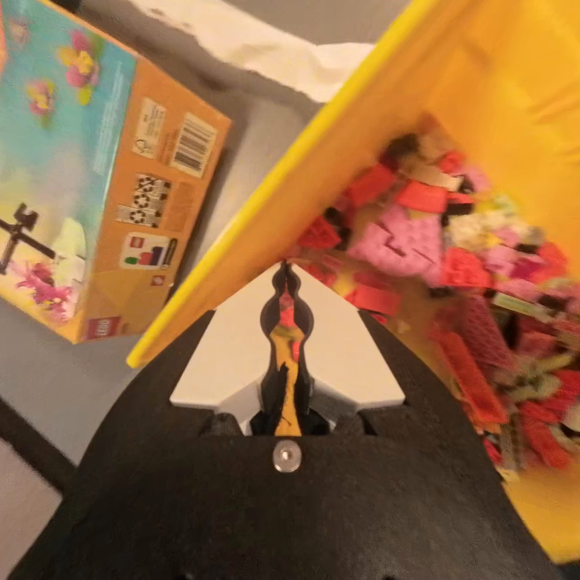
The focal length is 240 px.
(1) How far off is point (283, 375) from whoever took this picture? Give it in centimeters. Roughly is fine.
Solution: Maybe 21 centimeters.
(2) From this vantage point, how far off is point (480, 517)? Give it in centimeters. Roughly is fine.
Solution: 4 centimeters, roughly.
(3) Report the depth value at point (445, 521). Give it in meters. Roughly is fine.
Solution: 0.04 meters from the camera.
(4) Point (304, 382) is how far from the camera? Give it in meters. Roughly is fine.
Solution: Point (304, 382) sits about 0.08 meters away.
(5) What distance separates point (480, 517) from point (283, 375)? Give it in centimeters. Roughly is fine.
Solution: I get 17 centimeters.
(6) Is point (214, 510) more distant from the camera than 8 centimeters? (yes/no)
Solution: no
